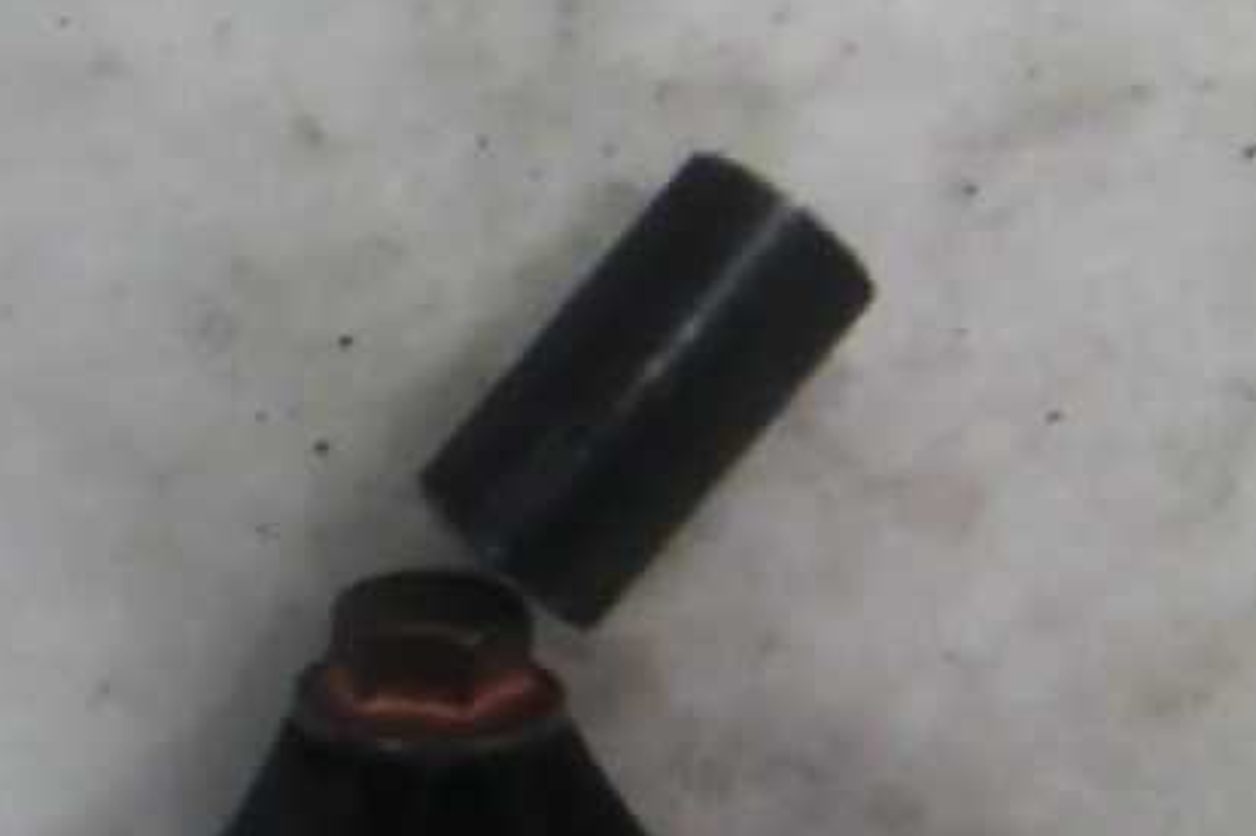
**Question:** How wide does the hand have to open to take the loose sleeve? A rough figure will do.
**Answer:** Around 17 mm

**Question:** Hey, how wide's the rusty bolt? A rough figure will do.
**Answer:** Around 17 mm

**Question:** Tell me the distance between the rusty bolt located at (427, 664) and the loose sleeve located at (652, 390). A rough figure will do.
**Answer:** Around 25 mm

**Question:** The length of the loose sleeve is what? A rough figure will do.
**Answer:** Around 34 mm

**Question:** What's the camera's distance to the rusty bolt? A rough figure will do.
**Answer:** Around 105 mm

